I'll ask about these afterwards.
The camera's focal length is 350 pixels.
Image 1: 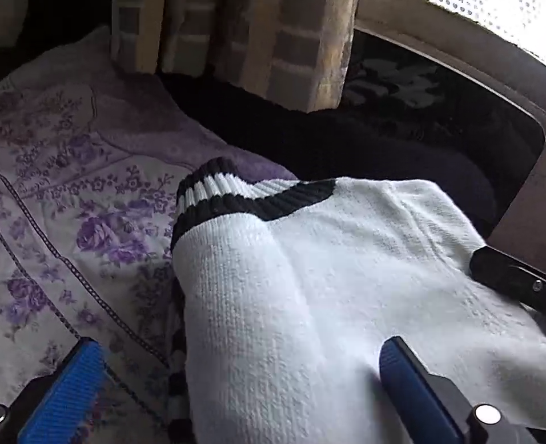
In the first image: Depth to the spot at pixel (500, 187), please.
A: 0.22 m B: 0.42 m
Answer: B: 0.42 m
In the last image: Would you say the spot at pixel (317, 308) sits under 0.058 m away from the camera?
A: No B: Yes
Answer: A: No
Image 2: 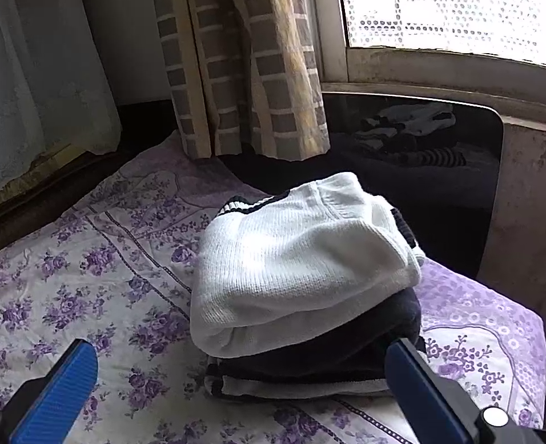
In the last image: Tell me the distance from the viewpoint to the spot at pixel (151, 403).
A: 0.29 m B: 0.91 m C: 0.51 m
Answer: A: 0.29 m
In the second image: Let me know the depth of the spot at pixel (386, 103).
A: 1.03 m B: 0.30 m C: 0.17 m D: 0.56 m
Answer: D: 0.56 m
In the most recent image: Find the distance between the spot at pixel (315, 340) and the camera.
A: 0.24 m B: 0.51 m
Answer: A: 0.24 m
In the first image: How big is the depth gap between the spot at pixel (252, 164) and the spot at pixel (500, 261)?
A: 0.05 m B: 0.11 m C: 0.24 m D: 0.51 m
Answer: C: 0.24 m
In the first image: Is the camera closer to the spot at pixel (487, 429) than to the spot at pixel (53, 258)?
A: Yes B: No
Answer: A: Yes
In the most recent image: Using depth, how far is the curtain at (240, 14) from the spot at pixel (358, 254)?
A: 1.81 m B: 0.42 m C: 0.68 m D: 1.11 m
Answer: B: 0.42 m
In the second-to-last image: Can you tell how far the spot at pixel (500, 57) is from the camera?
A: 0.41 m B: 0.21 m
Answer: A: 0.41 m
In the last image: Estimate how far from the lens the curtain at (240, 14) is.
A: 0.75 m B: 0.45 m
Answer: B: 0.45 m
